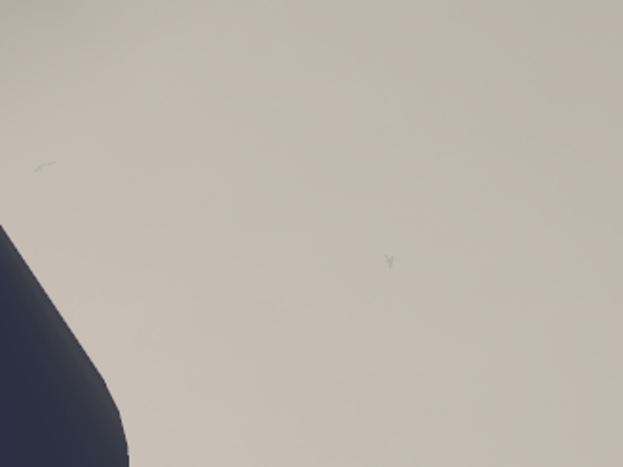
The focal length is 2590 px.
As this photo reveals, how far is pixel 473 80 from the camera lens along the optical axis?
1.728 feet

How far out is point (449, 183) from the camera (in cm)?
50.8

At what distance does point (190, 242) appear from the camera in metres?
0.49

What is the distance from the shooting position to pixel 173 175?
505mm
